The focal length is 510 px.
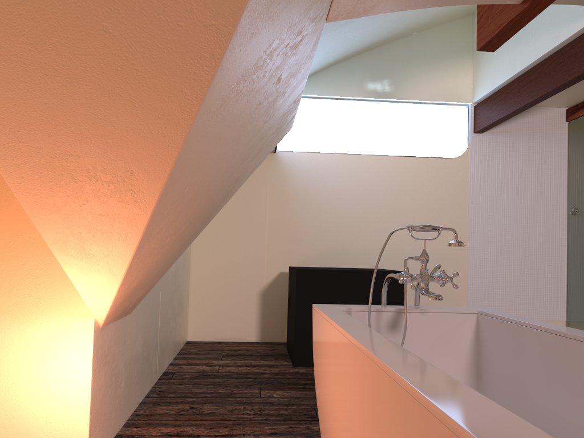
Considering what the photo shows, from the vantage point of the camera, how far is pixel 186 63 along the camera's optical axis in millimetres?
951

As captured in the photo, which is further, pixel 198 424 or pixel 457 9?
pixel 457 9

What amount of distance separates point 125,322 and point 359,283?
6.64 feet

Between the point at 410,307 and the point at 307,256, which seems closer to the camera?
the point at 410,307

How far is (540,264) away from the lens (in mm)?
5278

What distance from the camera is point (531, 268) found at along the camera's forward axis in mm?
5268

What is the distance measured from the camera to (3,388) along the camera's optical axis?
1969mm

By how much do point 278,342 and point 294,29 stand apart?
13.5 ft

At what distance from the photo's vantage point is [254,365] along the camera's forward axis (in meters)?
3.97

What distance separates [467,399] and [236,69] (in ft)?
2.55

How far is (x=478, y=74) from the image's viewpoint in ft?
17.1

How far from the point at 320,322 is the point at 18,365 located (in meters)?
1.19

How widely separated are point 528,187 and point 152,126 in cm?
506

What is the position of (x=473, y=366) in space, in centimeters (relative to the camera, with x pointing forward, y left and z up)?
(216, -78, -55)

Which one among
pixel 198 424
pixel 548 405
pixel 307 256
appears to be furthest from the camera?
pixel 307 256

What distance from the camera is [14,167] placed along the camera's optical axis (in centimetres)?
120

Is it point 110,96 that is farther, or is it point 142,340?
point 142,340

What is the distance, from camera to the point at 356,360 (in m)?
1.33

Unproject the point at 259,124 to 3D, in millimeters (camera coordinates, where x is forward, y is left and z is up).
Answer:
(1758, 114, 401)

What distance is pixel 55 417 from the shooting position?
199 cm

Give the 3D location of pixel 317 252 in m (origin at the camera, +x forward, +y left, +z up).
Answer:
(5.10, -0.26, -0.14)

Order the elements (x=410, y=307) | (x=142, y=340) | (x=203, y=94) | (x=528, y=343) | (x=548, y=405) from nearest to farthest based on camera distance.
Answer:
(x=203, y=94), (x=548, y=405), (x=528, y=343), (x=410, y=307), (x=142, y=340)

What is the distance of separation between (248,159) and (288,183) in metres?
2.97
